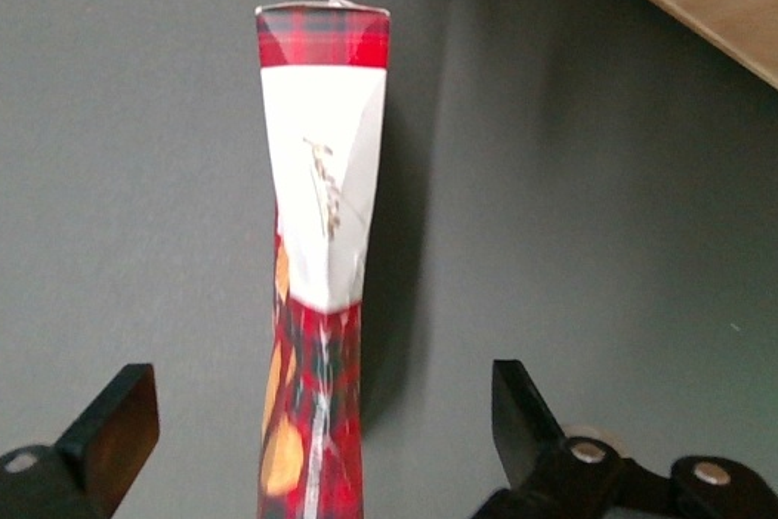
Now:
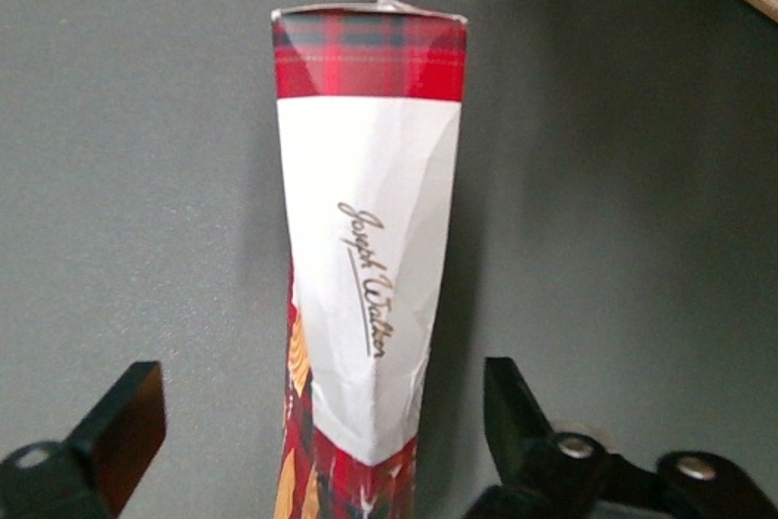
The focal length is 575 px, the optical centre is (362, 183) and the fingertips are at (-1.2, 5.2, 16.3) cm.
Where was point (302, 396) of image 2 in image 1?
[286, 300]
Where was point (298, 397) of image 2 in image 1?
[282, 303]
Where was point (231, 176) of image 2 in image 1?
[228, 132]
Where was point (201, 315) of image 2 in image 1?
[205, 245]
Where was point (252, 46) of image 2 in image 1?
[241, 28]
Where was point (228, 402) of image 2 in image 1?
[228, 316]
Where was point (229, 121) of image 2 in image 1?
[225, 88]
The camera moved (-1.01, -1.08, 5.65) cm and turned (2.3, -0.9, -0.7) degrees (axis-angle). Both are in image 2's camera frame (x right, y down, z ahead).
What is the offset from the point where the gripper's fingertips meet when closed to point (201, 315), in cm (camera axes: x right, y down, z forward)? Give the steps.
Match in image 1: (205, 245)
Lens distortion: small
With the camera's turn undone = (205, 245) rotated by (-2.3, 0.9, 0.7) degrees = (213, 266)
Shift in y = 266 − 315 = -49 px
Pixels from centre = 266 − 183 = 83 px
Depth = (focal length × move down − pixels from centre × move ahead) / shift = (575 × (-1.08) − 83 × 5.65) / (-49) = (-621 − 468.95) / (-49) = -1089.95 / (-49) = 22.2 cm
Right of the camera = (x − centre x) × depth / focal length = (201 − 362) × 22.2 / 575 = -6.2 cm
Down from the camera = (y − centre y) × depth / focal length = (315 − 183) × 22.2 / 575 = 5.1 cm
Offset = (right, down, depth) − fingertips = (-6.2, 5.1, 22.2) − (-1.2, 5.2, 16.3) = (-5.0, -0.1, 5.9) cm
Would closing now pinch that exact spot? no
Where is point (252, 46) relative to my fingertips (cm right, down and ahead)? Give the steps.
Match in image 1: (241, 28)
Lens distortion: small
With the camera's turn undone = (241, 28) rotated by (-2.3, 0.9, 0.7) degrees = (253, 52)
Shift in y = 52 − 46 = 6 px, too small to triangulate
Estimated depth ≈ 21.4 cm
Right of the camera = (x − centre x) × depth / focal length = (252 − 362) × 21.4 / 575 = -4.1 cm
Down from the camera = (y − centre y) × depth / focal length = (46 − 183) × 21.4 / 575 = -5.1 cm
Offset = (right, down, depth) − fingertips = (-4.1, -5.1, 21.4) − (-1.2, 5.2, 16.3) = (-2.9, -10.3, 5.1) cm
Would closing now pinch that exact spot? no
